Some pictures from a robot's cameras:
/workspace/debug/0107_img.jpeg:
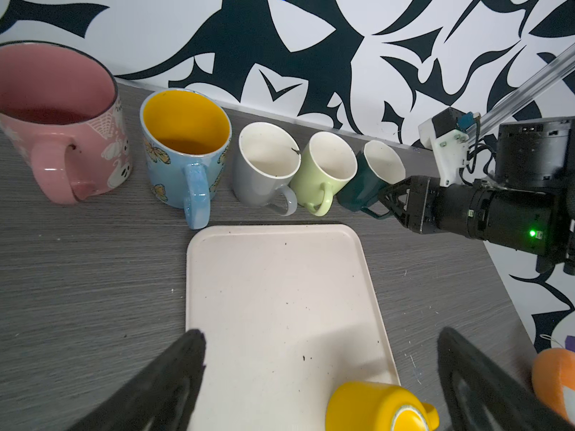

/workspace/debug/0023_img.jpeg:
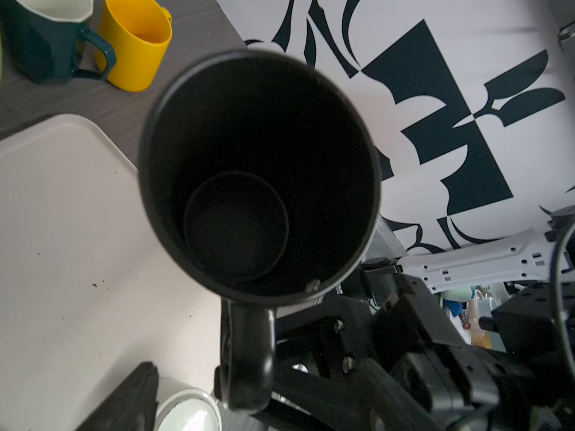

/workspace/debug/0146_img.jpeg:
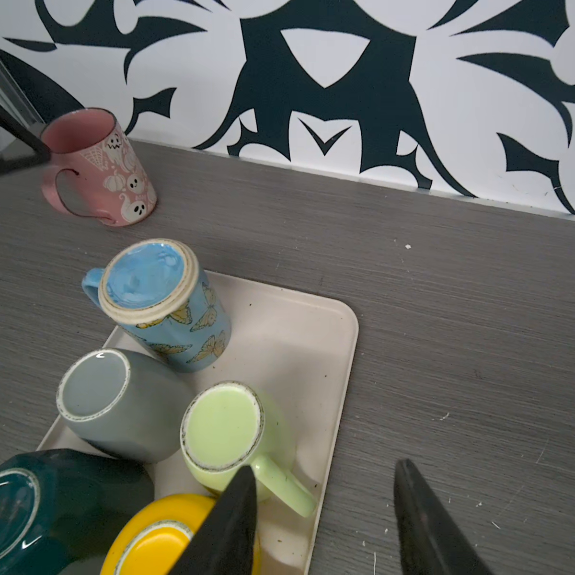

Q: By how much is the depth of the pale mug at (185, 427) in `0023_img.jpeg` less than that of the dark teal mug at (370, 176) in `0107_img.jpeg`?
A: 12.1 centimeters
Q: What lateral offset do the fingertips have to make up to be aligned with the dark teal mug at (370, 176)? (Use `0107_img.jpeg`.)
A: Right 8.4 centimeters
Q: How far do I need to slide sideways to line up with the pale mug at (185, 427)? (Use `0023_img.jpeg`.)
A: Left 6.4 centimeters
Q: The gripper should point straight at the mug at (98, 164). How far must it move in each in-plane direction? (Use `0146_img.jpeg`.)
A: Left 28.2 centimeters / up 4.2 centimeters
